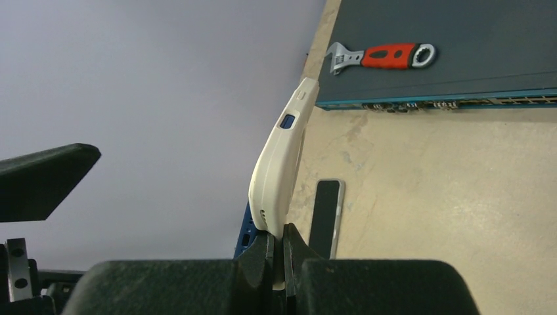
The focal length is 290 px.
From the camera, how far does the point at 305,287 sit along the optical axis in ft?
0.135

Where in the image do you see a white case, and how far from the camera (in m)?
(283,171), 0.111 m

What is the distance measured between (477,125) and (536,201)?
4.18 inches

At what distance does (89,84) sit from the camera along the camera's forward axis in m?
0.598

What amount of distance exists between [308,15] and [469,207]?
0.647 metres

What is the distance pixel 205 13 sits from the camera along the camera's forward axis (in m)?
0.662

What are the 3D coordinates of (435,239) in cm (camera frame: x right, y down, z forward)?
(18.9, 9.7, 35.2)

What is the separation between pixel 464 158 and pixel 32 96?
765 millimetres

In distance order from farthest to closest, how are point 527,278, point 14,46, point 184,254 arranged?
1. point 184,254
2. point 14,46
3. point 527,278

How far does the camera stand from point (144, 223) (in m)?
0.708

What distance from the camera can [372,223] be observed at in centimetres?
44.3

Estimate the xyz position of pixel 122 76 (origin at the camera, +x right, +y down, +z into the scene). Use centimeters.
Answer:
(-35.5, -18.6, 61.9)

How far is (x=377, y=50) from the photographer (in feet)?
1.454

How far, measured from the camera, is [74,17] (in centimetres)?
56.2

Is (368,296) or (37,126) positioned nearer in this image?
(368,296)

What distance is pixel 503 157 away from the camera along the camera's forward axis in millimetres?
309

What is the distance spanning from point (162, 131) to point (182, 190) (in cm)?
15.7

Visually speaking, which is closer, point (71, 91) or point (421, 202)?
point (421, 202)
